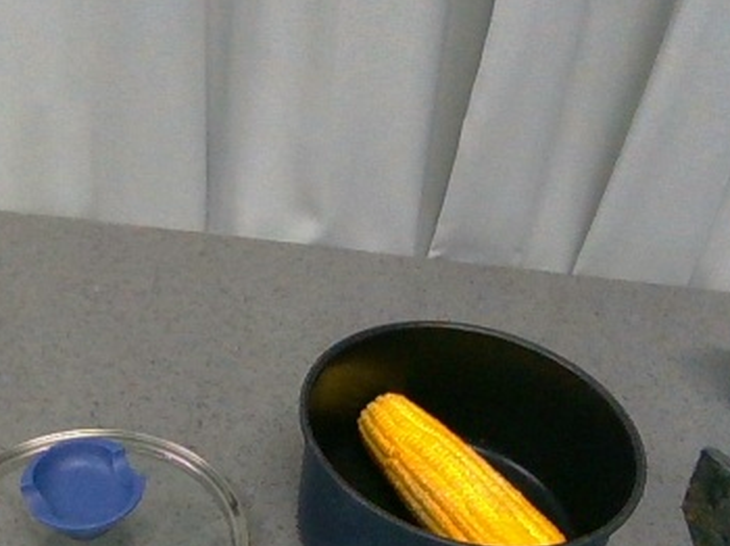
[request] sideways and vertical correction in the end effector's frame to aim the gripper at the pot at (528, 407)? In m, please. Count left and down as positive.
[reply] (-0.147, 0.213)
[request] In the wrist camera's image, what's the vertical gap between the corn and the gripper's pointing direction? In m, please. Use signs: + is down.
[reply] 0.204
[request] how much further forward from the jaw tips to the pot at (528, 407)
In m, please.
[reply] 0.308
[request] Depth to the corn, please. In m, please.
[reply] 0.403
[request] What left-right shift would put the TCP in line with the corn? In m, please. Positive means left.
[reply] -0.084
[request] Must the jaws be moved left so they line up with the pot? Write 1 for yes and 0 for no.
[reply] 0
